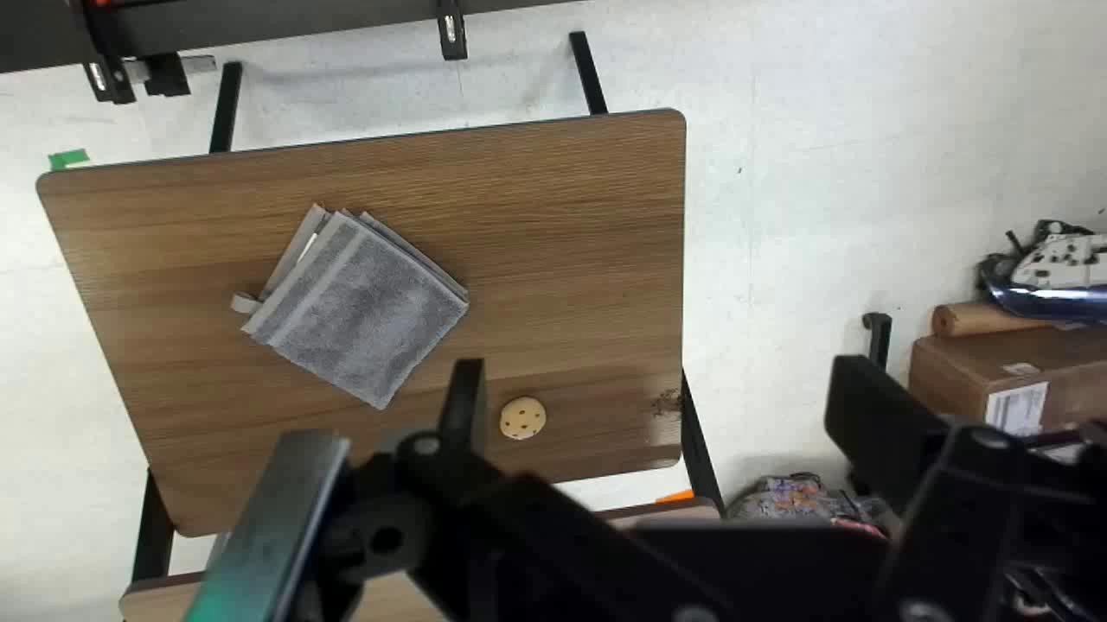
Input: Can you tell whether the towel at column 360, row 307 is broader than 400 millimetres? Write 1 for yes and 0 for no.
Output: 0
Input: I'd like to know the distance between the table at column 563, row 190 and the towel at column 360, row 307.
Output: 243 millimetres.
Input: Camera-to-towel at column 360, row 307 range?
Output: 661 millimetres.
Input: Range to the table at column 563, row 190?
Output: 650 millimetres.
